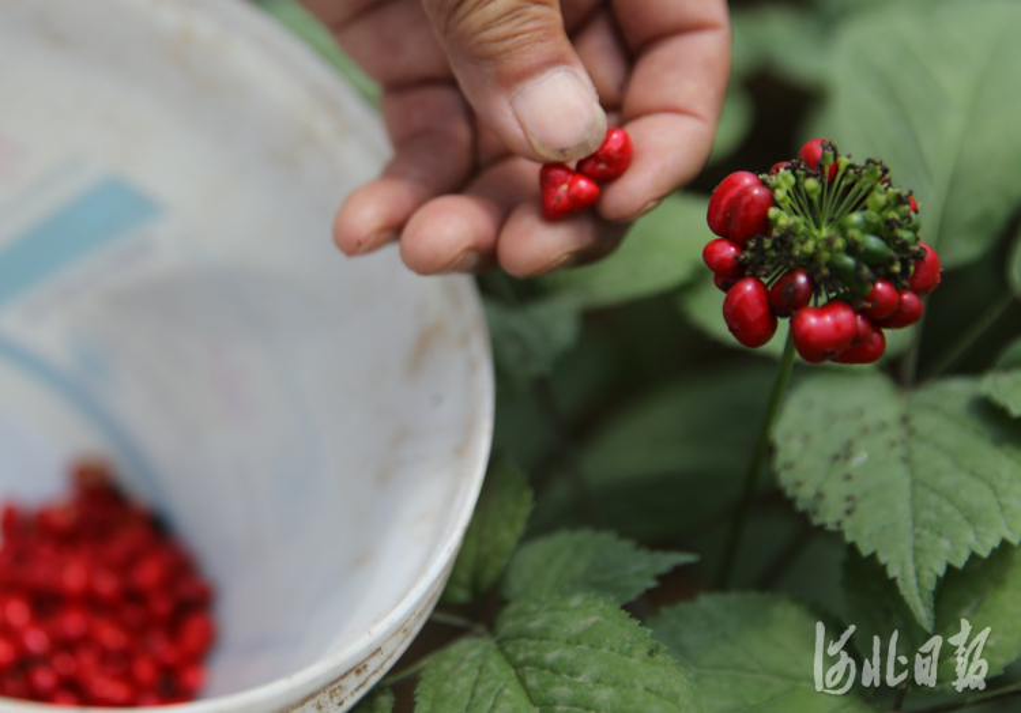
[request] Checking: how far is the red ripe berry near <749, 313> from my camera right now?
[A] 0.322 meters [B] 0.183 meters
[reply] B
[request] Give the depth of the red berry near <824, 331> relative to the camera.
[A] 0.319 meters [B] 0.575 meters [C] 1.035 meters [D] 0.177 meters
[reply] D
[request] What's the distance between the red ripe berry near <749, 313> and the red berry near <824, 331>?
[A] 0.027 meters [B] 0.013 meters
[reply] B
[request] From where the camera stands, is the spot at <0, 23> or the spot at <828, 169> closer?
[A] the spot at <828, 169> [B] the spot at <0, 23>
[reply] A
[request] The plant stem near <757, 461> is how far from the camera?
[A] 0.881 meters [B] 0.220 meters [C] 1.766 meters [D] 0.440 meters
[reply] B
